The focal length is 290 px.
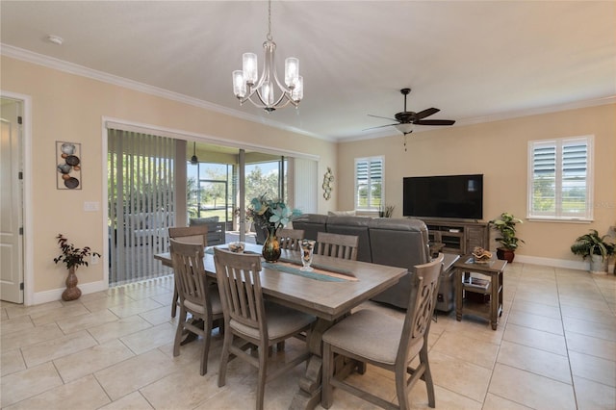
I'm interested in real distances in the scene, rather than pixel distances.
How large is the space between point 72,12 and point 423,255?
3948 mm

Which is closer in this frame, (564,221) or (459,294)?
(459,294)

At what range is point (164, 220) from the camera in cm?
453

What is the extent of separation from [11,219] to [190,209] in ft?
7.04

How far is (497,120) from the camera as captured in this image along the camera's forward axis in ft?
18.7

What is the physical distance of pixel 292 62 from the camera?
2385 millimetres

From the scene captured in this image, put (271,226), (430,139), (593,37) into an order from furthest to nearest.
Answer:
(430,139) → (593,37) → (271,226)

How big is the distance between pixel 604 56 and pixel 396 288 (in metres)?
3.62

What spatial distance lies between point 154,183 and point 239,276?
3312mm

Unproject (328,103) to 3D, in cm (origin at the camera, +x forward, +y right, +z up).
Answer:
(496, 36, 175)

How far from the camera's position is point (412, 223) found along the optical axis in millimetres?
2959

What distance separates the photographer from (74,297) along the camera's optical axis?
353 cm

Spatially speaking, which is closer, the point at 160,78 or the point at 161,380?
the point at 161,380

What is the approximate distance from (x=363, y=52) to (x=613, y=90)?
4.27 metres

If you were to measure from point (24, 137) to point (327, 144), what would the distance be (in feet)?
19.6

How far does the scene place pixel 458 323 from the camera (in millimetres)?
2998

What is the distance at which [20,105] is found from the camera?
3.32 meters

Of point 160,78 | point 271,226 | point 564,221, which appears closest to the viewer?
point 271,226

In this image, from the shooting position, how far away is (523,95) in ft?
15.1

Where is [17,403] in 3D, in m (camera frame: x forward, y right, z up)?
(1.82, -1.84, -1.26)

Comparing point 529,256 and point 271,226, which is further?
point 529,256

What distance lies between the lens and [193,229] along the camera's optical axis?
10.7ft

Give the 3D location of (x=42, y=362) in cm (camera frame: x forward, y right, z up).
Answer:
(227, -210, -124)
